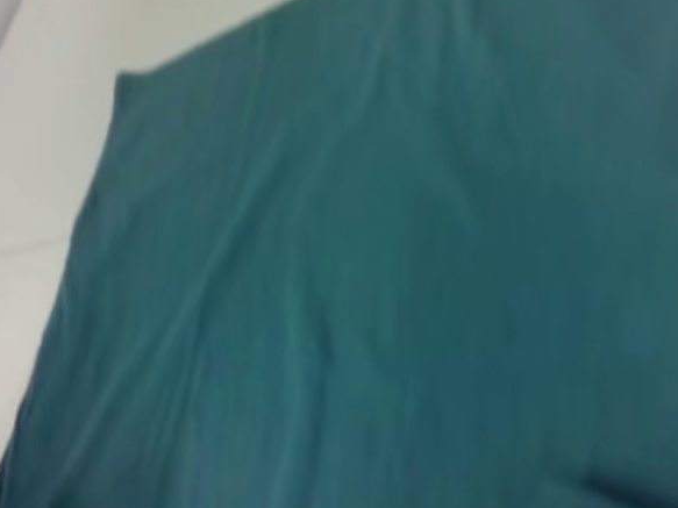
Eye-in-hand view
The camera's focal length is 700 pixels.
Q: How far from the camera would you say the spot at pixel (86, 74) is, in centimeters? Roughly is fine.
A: 75 cm.
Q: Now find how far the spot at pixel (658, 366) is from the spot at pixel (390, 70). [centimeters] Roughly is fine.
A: It's about 27 cm.
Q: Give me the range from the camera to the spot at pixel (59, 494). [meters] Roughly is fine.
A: Depth: 0.46 m.
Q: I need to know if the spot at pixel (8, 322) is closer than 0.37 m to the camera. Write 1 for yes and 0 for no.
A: 0
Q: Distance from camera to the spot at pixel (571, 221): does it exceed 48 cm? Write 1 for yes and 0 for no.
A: 0
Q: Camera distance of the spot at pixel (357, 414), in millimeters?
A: Approximately 361 mm.
